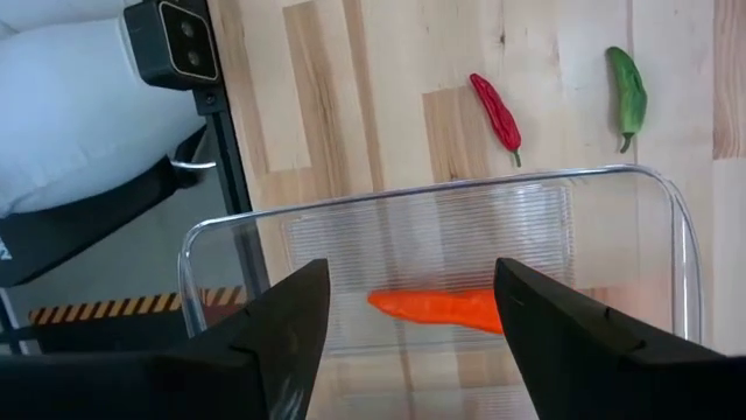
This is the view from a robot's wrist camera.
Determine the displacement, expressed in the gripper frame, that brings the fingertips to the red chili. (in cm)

Right: 6.9cm; up: 2.7cm; forward: 15.6cm.

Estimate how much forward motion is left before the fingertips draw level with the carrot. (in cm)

14.2cm.

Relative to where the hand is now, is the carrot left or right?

Right.

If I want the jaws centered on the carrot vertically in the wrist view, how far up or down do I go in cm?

Down: 10.8cm.

